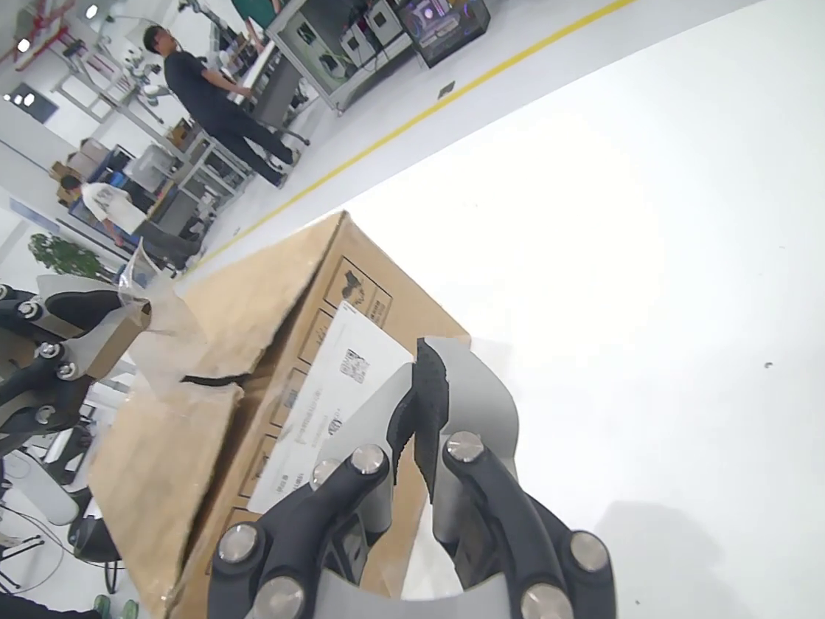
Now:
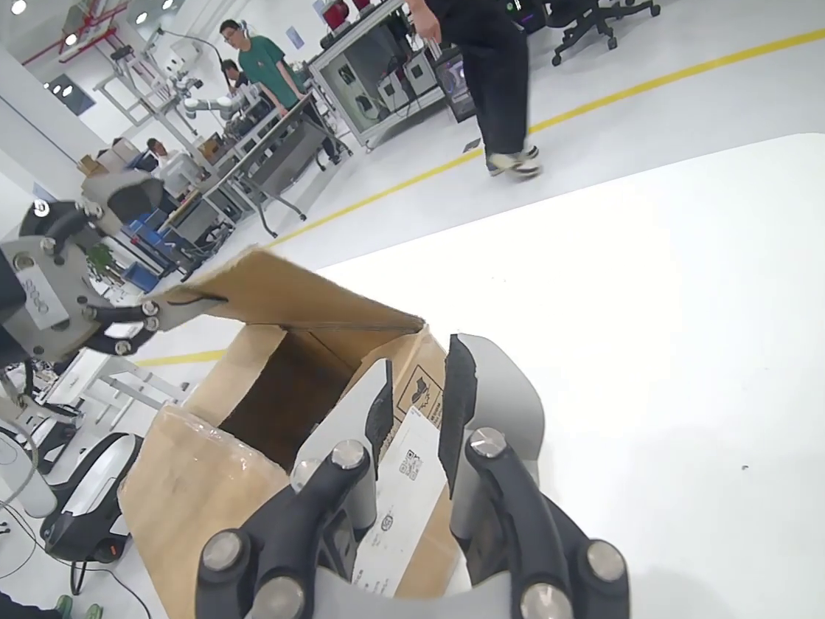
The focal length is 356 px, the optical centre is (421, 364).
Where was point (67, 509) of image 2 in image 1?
[89, 513]
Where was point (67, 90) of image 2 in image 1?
[28, 99]
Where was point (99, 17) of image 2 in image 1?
[48, 17]
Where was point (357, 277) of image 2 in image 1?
hidden
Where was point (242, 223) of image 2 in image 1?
[222, 209]
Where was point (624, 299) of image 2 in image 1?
[611, 195]
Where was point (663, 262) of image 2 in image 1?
[654, 144]
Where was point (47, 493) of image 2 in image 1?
[67, 500]
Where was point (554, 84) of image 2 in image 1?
[527, 12]
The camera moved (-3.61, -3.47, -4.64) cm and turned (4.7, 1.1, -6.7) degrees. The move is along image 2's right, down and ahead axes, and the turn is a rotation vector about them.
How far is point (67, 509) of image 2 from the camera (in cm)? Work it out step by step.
Match in image 1: (89, 513)
Lens distortion: too large to triangulate
Depth ≈ 164.9 cm
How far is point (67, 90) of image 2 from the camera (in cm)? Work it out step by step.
Match in image 1: (28, 99)
Lens distortion: too large to triangulate
Depth ≈ 482.2 cm
